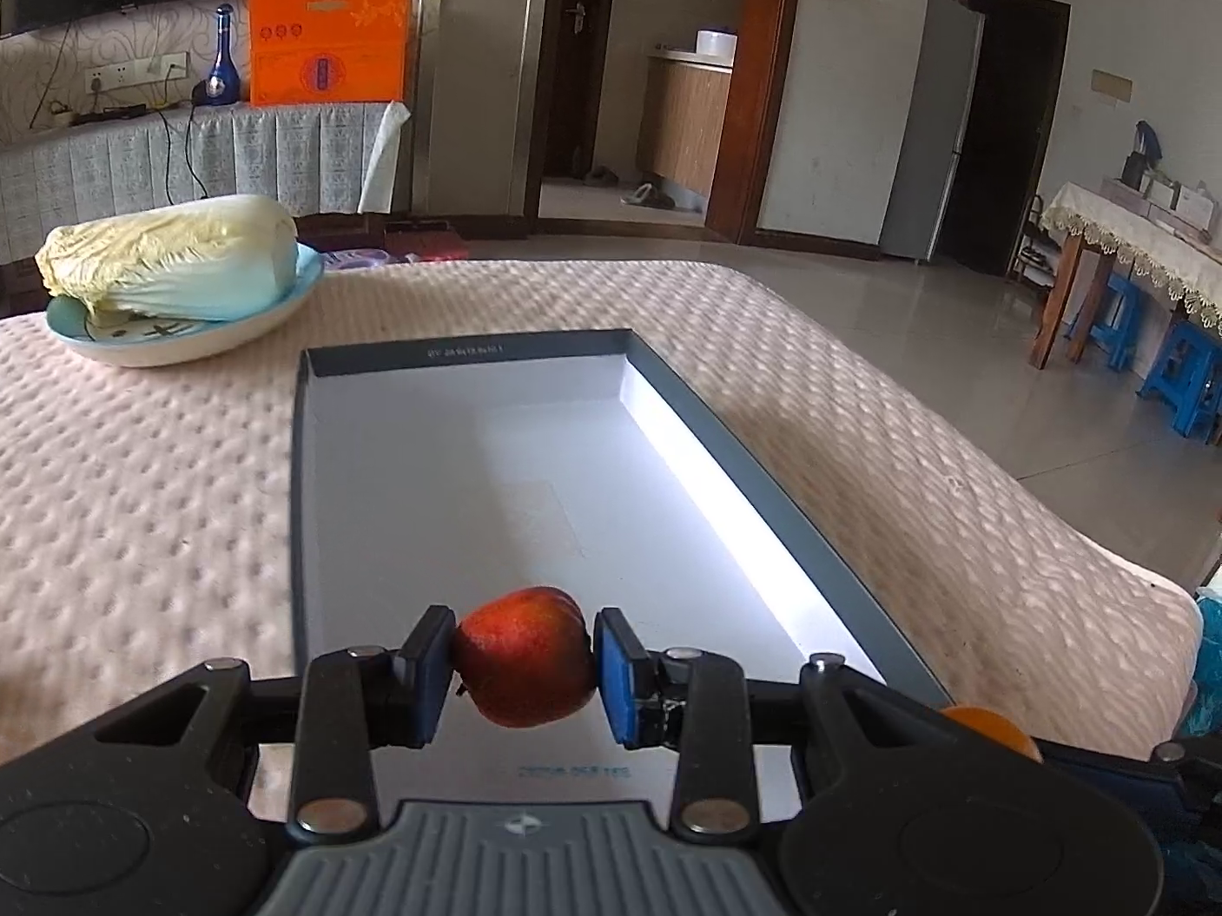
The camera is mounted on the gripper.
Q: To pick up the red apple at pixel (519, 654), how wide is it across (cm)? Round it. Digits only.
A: 3
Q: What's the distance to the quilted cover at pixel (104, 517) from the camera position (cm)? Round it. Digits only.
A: 25
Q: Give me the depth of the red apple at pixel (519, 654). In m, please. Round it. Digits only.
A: 0.13
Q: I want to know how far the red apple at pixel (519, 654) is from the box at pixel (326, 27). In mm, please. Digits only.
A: 1674
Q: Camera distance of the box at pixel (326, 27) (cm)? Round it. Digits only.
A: 127
